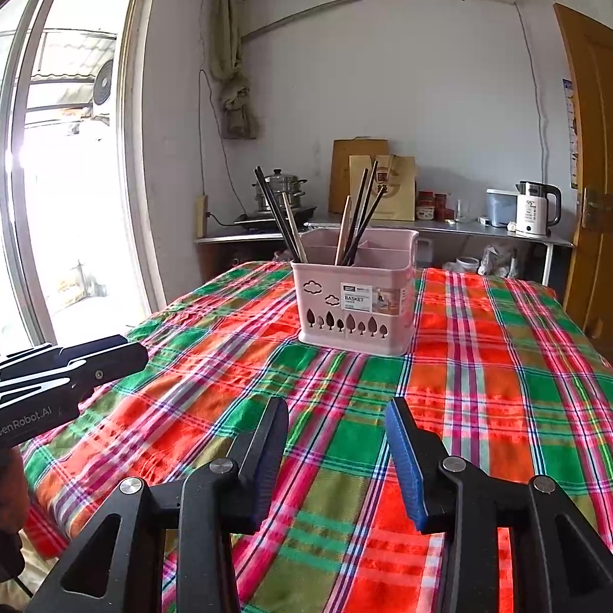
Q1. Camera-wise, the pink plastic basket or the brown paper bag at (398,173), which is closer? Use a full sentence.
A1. Between the pink plastic basket and the brown paper bag at (398,173), the lens is nearest to the pink plastic basket.

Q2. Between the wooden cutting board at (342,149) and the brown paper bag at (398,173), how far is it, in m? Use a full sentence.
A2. The 3D distance between the brown paper bag at (398,173) and the wooden cutting board at (342,149) comes to 0.440 m.

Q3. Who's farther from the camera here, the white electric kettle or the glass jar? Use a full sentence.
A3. Of the white electric kettle and the glass jar, the one sitting further away is the glass jar.

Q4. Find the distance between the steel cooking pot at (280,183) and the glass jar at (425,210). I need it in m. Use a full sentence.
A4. As the crow flies, the steel cooking pot at (280,183) to the glass jar at (425,210) is 0.741 m.

